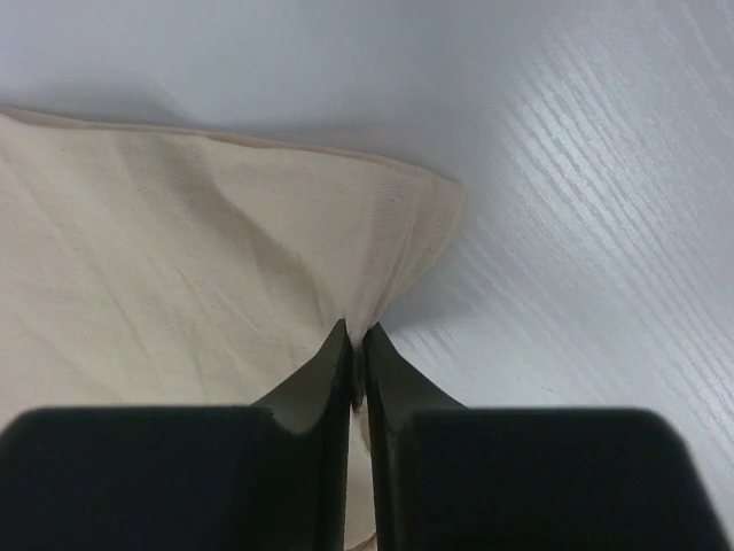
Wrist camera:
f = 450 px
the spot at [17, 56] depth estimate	5.1 inches
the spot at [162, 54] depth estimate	4.8 inches
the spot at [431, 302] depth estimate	5.5 inches
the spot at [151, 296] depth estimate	6.2 inches
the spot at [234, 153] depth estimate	5.1 inches
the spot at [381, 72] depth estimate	4.5 inches
